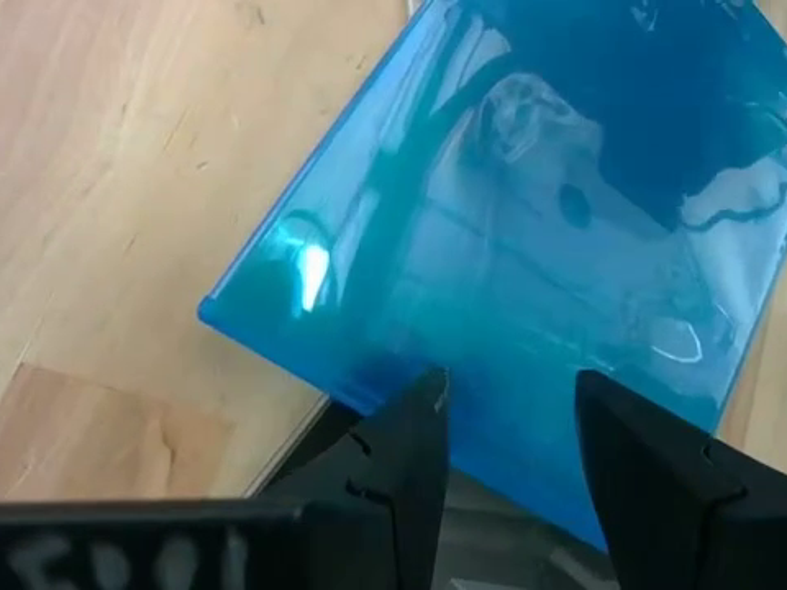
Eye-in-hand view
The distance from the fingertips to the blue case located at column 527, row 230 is 5 centimeters.
